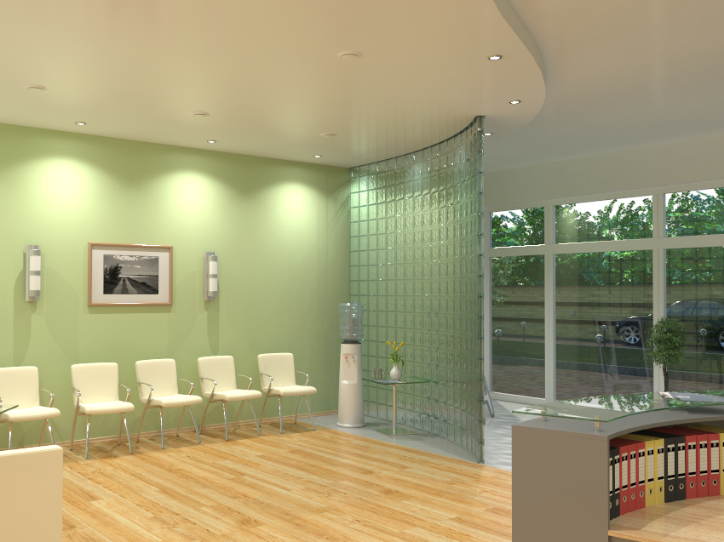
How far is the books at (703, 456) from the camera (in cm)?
355.3
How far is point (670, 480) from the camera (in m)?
3.430
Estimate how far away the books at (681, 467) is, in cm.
350.5
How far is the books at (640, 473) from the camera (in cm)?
335.9
